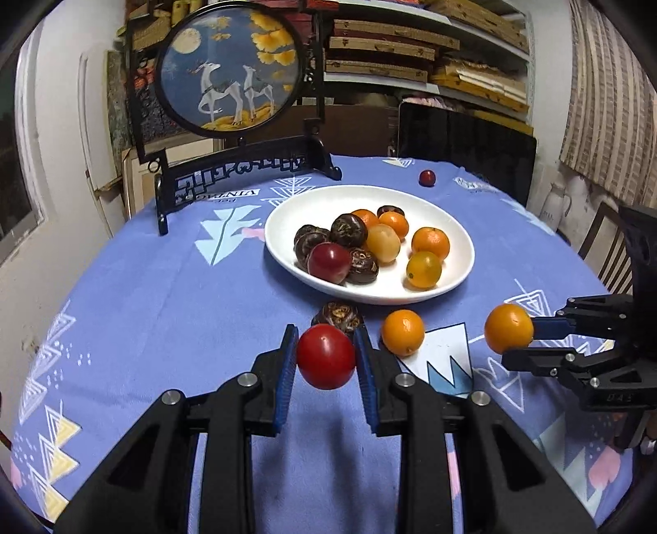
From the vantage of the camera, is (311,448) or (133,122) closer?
(311,448)

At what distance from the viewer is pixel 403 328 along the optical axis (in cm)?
18.4

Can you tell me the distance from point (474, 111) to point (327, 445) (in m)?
1.606

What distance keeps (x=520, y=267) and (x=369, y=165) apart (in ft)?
1.528

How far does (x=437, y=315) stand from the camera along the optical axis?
0.229 metres

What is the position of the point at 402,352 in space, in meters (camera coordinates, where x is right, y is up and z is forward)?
(0.061, -0.065, 0.185)

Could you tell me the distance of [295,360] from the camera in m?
0.105

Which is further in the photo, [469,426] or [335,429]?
[335,429]

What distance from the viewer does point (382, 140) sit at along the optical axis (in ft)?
3.731

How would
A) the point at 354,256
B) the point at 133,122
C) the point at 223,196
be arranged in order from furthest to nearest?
1. the point at 223,196
2. the point at 133,122
3. the point at 354,256

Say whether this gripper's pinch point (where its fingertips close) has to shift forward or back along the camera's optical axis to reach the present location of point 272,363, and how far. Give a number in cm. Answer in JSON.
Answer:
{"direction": "back", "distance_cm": 4.0}

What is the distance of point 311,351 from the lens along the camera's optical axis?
0.349ft

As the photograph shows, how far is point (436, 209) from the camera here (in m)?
0.344

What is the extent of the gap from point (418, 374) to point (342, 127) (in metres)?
1.201

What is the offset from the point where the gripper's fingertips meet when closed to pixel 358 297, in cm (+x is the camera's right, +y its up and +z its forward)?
(2.8, 1.3, 7.3)

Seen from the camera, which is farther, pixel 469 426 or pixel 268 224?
pixel 268 224

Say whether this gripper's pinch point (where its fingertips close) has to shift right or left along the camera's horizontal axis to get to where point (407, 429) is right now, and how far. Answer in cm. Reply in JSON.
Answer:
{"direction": "right", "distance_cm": 2.4}

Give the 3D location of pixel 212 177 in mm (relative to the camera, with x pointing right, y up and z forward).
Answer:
(-222, 182, 439)

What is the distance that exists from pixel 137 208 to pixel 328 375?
1499mm

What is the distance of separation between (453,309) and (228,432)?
0.240 m

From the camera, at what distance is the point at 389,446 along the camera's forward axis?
0.135m

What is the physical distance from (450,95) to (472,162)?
1.292 feet

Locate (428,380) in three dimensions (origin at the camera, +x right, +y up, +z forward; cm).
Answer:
(8.2, -8.8, 17.5)

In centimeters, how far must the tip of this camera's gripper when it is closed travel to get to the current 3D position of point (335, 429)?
7.6

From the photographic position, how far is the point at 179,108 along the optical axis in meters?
0.324

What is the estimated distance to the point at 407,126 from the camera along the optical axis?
40.86 inches

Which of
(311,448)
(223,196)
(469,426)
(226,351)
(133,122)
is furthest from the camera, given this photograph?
(223,196)
